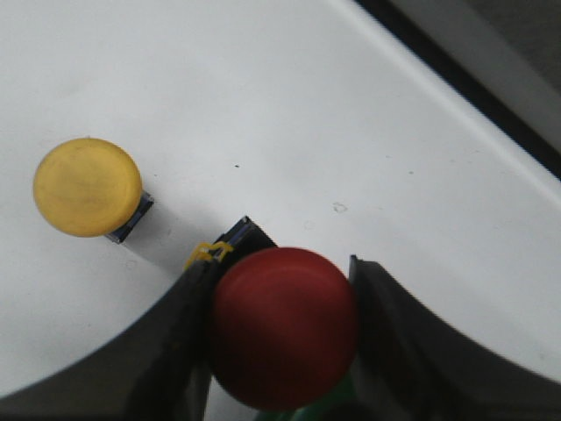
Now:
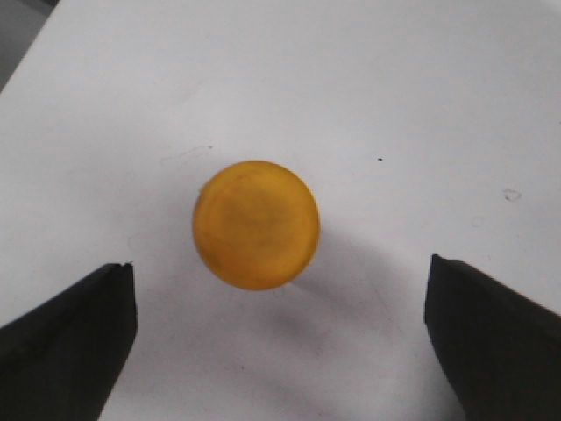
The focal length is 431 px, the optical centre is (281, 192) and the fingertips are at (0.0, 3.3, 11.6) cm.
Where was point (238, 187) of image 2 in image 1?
[74, 156]
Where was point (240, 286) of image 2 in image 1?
[65, 231]
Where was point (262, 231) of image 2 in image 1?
[89, 191]
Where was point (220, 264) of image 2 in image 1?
[50, 212]
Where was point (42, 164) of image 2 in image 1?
out of view
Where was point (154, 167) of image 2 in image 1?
[34, 146]
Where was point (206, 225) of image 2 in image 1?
[43, 181]
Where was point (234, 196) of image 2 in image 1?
[70, 162]
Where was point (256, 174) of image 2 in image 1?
[92, 147]
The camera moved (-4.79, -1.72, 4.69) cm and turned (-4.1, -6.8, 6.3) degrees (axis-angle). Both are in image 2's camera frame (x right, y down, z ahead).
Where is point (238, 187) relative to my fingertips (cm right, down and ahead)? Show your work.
Match in image 1: (74, 156)
Lens distortion: small
Without the rotation = (74, 156) rotated by (4.1, 6.8, -6.3) degrees = (128, 147)
Shift in x = 128 - 238 = -110 px
Pixels from centre = 128 - 281 = -153 px
Depth = (focal length · move right - pixels from centre · move ahead) / shift = (431 · (-4.79) - (-153) · 4.69) / (-110) = (-2064.49 - (-717.57)) / (-110) = -1346.92 / (-110) = 12.2 cm
Right of the camera = (x - centre x) · depth / focal length = (238 - 281) · 12.2 / 431 = -1.2 cm
Down from the camera = (y - centre y) · depth / focal length = (187 - 192) · 12.2 / 431 = -0.1 cm
From the fingertips = (right, down, depth) - fingertips = (-1.2, -0.1, 12.2) - (0.0, 3.3, 11.6) = (-1.2, -3.4, 0.6) cm
Between the fingers? no
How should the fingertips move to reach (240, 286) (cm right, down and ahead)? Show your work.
Match in image 1: (65, 231)
Lens distortion: small
Without the rotation = (65, 231) rotated by (4.1, 6.8, -6.3) degrees = (130, 218)
Shift in x = 130 - 240 = -110 px
Pixels from centre = 130 - 281 = -151 px
Depth = (focal length · move right - pixels from centre · move ahead) / shift = (431 · (-4.79) - (-151) · 4.69) / (-110) = (-2064.49 - (-708.19)) / (-110) = -1356.3 / (-110) = 12.3 cm
Right of the camera = (x - centre x) · depth / focal length = (240 - 281) · 12.3 / 431 = -1.2 cm
Down from the camera = (y - centre y) · depth / focal length = (286 - 192) · 12.3 / 431 = 2.7 cm
From the fingertips = (right, down, depth) - fingertips = (-1.2, 2.7, 12.3) - (0.0, 3.3, 11.6) = (-1.2, -0.6, 0.7) cm
Between the fingers? maybe
